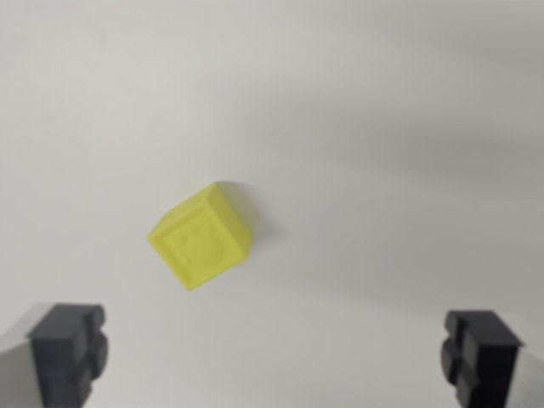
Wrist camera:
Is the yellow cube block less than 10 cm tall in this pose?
Yes
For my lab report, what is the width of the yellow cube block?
6.6 cm
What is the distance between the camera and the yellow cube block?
31.3 cm
